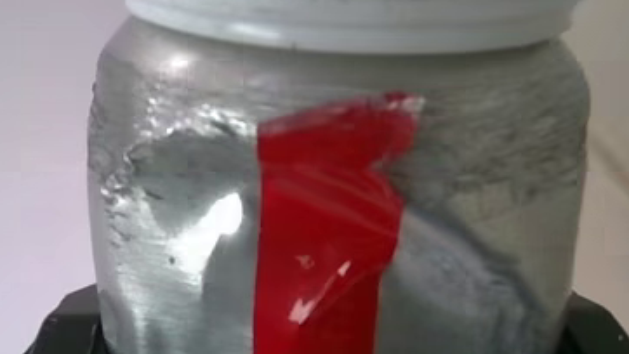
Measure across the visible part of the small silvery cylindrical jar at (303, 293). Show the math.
True size ≈ 4.7 cm
Edge pixels: (97, 289), (564, 300)
Size in pixels = √((564 − 97)² + (300 − 289)²) = 467 px
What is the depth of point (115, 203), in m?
0.064
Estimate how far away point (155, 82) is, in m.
0.061
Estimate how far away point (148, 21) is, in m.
0.062
